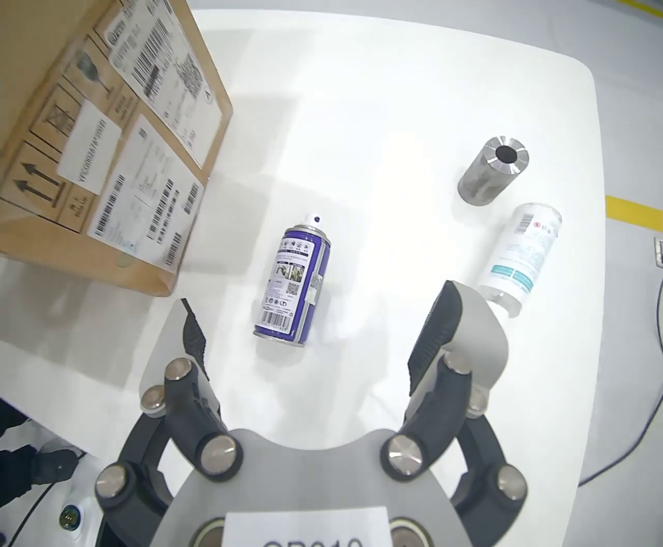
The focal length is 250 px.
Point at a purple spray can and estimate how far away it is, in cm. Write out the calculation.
Pixel: (292, 285)
Edge pixels: (272, 272), (321, 286)
Apparent size = √((321 - 272)² + (286 - 272)²) = 51 px
Actual size ≈ 4.1 cm
Distance = focal length × actual size / apparent size = 250 × 4.1 / 51 = 20.1 cm
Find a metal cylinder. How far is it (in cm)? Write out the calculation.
Pixel: (492, 171)
Edge pixels: (477, 156), (506, 186)
Apparent size = √((506 - 477)² + (186 - 156)²) = 42 px
Actual size ≈ 3.6 cm
Distance = focal length × actual size / apparent size = 250 × 3.6 / 42 = 21.4 cm
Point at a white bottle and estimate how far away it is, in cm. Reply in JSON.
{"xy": [520, 254], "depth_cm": 19.5}
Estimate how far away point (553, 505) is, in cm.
18.4
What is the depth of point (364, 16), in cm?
32.7
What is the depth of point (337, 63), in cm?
31.1
